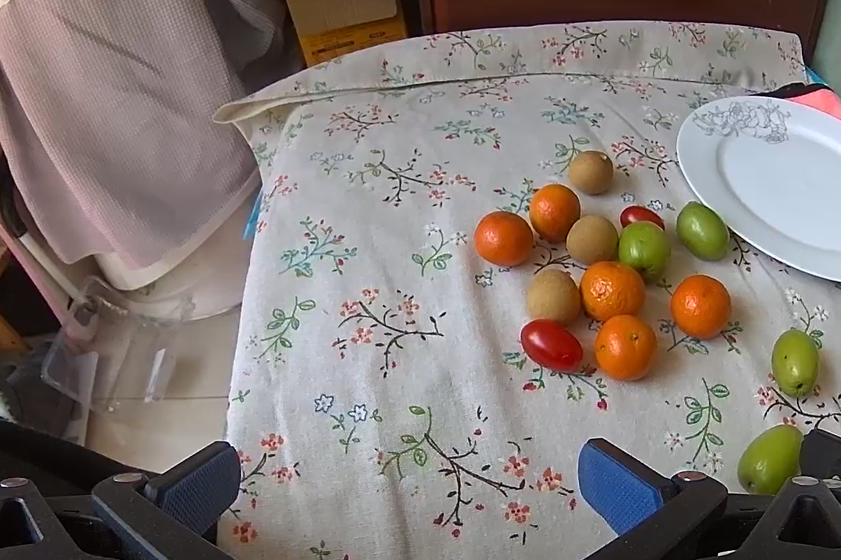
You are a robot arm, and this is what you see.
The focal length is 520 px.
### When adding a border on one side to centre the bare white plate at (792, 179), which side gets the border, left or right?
right

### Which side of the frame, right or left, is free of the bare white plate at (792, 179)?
left

